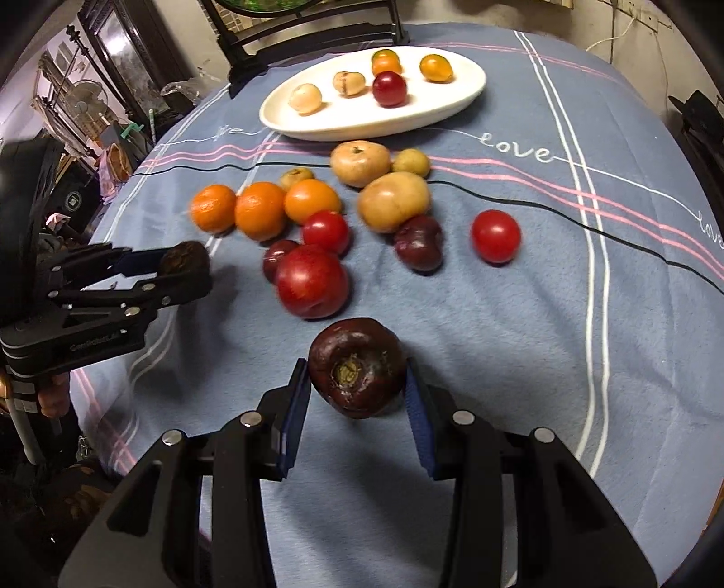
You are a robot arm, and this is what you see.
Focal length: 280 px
Could you tell me how far apart the surface at x=263, y=486 and the surface at x=567, y=210 really are (millimeters)? No need to be exact.
266 millimeters
Report the depth value at the surface at x=263, y=486. Measure in millimeters. No need to be exact.
128 millimeters
How far apart, point to point, are the surface at x=483, y=249 and the surface at x=535, y=398 (millimeters)? No need to be exact.
87 millimeters
Give the depth of the surface at x=483, y=249 relative to the camera. Measure in millimeters. No need to be exact.
144 millimeters
Quick sanity check: the surface at x=535, y=398 more than 64 millimeters out from the camera?
yes
Check whether the distance from the camera to the surface at x=391, y=229 is below 270 millimeters.
yes
Compute the depth of the surface at x=567, y=210 in camera coordinates. Measure in millimeters. No need to be exact.
149 millimeters
